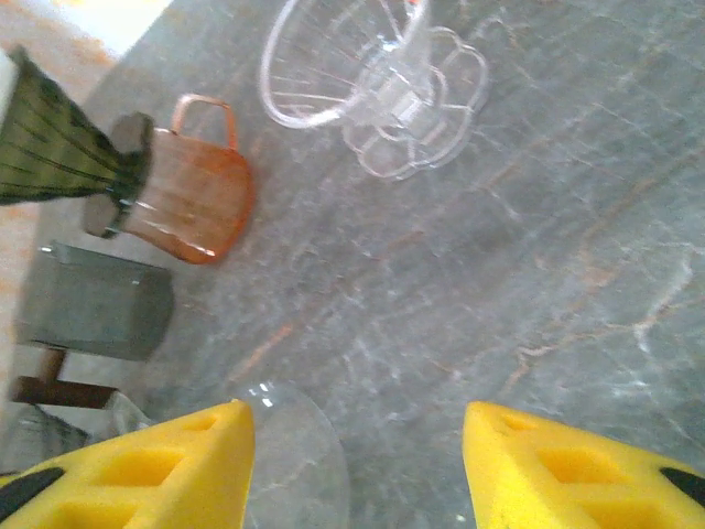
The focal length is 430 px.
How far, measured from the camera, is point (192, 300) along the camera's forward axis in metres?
0.373

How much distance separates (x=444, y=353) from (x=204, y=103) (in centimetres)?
37.5

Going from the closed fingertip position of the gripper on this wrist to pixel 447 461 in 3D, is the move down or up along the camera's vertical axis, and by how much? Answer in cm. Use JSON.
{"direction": "down", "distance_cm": 6.1}

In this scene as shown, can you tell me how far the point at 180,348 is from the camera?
1.204ft

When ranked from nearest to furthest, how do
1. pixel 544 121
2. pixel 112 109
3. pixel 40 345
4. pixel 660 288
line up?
pixel 660 288 → pixel 544 121 → pixel 40 345 → pixel 112 109

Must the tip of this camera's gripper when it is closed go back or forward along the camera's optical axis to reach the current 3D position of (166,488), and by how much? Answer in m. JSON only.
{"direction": "back", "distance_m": 0.034}

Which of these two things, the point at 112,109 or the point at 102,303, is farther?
the point at 112,109

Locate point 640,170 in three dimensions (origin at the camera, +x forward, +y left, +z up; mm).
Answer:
(187, -124, 40)

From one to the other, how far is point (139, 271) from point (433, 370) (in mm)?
286

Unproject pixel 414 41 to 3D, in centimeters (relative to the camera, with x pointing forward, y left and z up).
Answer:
(18.2, -2.5, 9.3)

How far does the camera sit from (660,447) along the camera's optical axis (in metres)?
0.160

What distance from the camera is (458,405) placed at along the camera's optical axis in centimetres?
21.0

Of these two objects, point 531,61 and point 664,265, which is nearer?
point 664,265

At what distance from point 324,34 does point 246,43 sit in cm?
12.3

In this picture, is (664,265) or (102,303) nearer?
(664,265)

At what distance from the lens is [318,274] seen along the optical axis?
0.288m

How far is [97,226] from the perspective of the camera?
0.295m

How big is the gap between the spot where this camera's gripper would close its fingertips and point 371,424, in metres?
0.154

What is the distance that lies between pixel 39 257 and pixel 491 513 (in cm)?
40.4

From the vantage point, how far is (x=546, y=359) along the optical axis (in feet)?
0.626

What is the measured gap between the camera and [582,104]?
0.209 meters

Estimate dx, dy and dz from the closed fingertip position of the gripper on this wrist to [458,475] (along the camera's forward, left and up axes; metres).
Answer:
(0.109, -0.048, -0.066)

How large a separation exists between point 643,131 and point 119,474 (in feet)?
0.737

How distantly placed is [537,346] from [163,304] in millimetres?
317

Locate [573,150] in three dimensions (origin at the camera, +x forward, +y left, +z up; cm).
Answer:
(20.6, -10.4, 5.3)

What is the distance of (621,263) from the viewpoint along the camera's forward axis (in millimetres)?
182

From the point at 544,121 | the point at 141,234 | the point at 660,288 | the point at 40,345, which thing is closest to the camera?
the point at 660,288
